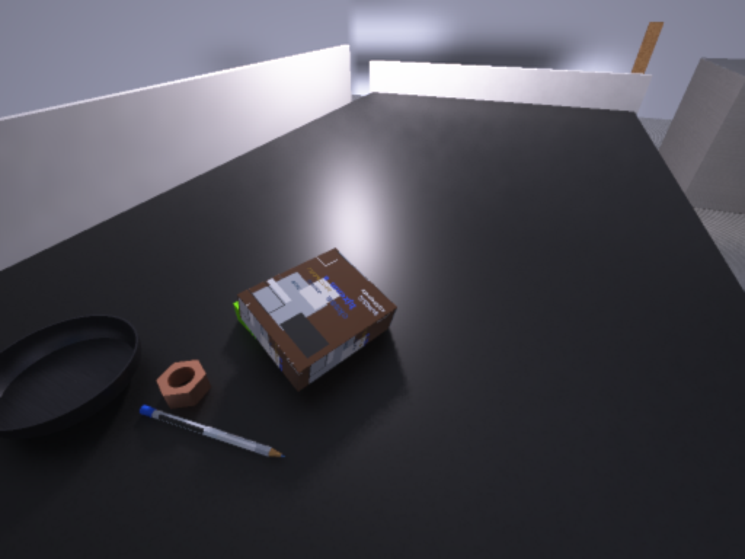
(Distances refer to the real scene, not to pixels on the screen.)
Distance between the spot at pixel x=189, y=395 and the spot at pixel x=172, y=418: 2.3 cm
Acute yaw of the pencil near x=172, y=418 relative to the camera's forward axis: 72°
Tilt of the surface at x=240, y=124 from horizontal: 90°
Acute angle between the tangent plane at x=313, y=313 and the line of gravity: 74°
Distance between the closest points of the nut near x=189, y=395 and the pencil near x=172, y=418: 0.6 cm
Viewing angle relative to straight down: 53°
